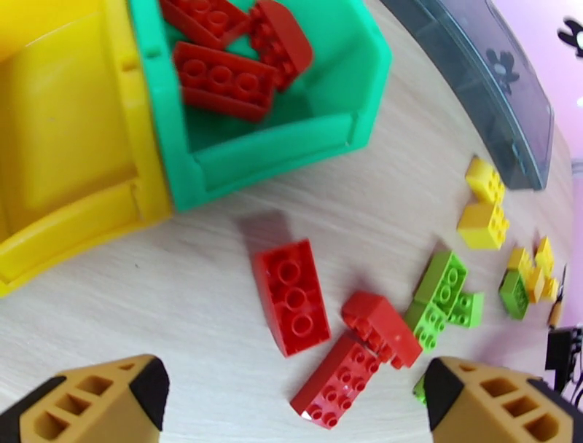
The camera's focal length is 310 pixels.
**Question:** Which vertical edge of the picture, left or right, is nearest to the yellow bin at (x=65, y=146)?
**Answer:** Left

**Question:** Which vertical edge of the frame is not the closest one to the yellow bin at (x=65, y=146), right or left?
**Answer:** Right

